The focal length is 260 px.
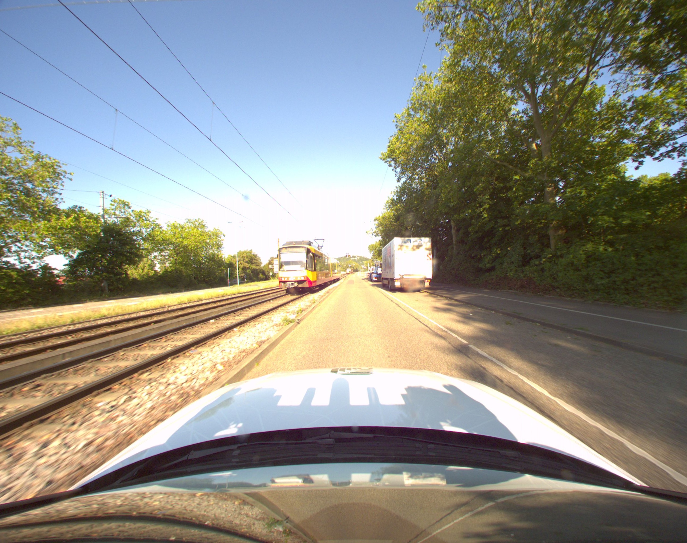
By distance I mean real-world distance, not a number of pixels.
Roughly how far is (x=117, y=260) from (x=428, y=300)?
33844mm

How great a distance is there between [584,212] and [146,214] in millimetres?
41352

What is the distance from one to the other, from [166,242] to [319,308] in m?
39.4

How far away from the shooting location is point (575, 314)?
7.69 metres

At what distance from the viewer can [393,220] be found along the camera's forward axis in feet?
142

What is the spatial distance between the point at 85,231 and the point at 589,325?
3382 centimetres

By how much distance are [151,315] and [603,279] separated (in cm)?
1706

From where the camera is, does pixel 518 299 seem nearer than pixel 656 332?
No

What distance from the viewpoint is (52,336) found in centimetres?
679

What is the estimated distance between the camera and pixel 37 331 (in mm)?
7496

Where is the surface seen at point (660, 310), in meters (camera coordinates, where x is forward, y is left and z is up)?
(7.28, -8.84, -1.14)

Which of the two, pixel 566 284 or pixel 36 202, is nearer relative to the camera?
pixel 566 284

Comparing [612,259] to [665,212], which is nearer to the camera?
[612,259]

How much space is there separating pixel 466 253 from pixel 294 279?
46.1ft

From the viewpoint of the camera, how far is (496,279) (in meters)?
15.9

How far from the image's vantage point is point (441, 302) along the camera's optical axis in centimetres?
1243

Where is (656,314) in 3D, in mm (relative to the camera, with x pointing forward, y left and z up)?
(6961, -8339, -1182)

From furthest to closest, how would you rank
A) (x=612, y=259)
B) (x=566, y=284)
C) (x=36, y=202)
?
(x=36, y=202) → (x=566, y=284) → (x=612, y=259)

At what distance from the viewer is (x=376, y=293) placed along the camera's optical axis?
17.4 meters

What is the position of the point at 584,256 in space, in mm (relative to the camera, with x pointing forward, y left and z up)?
(10213, -9380, 517)

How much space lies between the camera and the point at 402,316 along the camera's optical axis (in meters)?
8.60

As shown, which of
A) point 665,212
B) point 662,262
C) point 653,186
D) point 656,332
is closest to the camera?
point 656,332

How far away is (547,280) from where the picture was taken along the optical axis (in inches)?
463
